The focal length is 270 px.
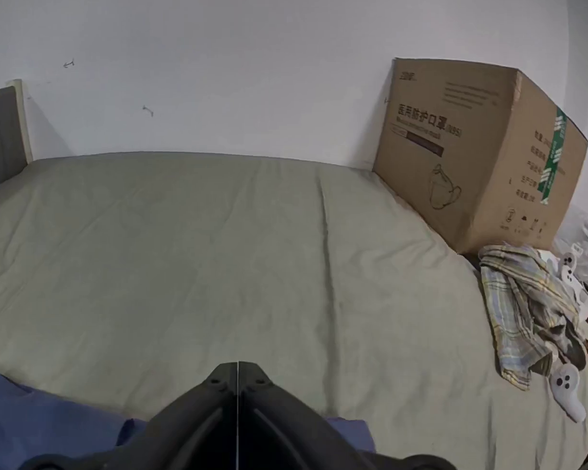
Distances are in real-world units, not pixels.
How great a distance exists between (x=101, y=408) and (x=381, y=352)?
1.137 ft

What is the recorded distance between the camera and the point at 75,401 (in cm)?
18.2

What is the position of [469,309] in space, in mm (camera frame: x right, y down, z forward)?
(348, 135, 459)

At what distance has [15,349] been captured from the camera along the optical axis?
194 mm

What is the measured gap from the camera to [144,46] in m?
0.72

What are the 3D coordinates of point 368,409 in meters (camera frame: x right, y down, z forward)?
(0.093, 0.193, 0.264)

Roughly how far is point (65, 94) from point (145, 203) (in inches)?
28.72

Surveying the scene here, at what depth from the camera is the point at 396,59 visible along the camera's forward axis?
918 millimetres

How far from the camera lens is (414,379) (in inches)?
12.24

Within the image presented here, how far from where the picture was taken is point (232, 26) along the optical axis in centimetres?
76.2

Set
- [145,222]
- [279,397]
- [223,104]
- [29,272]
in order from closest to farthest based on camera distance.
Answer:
[279,397], [29,272], [145,222], [223,104]

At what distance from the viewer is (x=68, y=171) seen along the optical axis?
68.3 centimetres

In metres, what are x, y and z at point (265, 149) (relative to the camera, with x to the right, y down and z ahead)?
(-0.101, -0.335, 1.027)

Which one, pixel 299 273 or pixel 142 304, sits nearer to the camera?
pixel 142 304

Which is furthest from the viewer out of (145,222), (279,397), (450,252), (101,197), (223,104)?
(223,104)

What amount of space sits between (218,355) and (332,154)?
0.96 m

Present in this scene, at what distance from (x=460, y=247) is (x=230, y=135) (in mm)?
852

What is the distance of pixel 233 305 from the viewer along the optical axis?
1.184 feet

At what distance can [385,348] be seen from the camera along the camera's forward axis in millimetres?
346

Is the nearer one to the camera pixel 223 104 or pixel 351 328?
pixel 351 328

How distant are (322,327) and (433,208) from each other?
60.0 centimetres

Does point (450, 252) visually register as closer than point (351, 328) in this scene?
No

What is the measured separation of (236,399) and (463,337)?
1.504 feet
